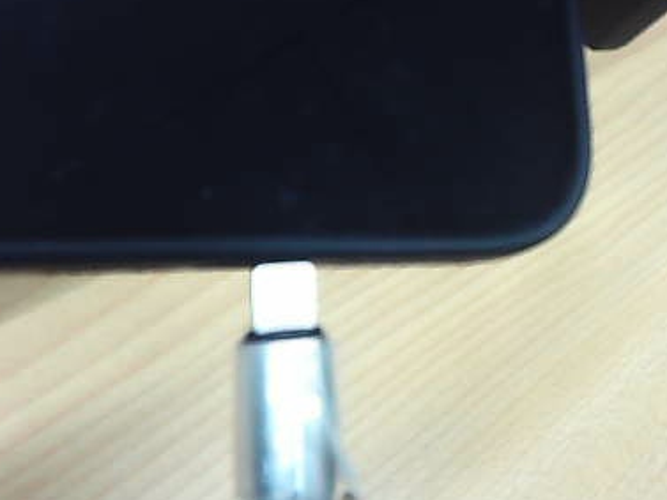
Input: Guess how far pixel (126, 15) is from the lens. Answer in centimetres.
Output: About 8.1cm.
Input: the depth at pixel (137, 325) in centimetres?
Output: About 17.3cm.
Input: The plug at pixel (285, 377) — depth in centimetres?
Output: About 8.3cm.
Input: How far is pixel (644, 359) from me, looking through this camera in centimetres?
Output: About 24.3cm.
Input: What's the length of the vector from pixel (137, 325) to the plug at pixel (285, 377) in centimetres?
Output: About 9.7cm.
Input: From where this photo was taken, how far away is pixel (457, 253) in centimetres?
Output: About 8.7cm.
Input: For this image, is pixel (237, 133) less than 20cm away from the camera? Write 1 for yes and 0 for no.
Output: 1
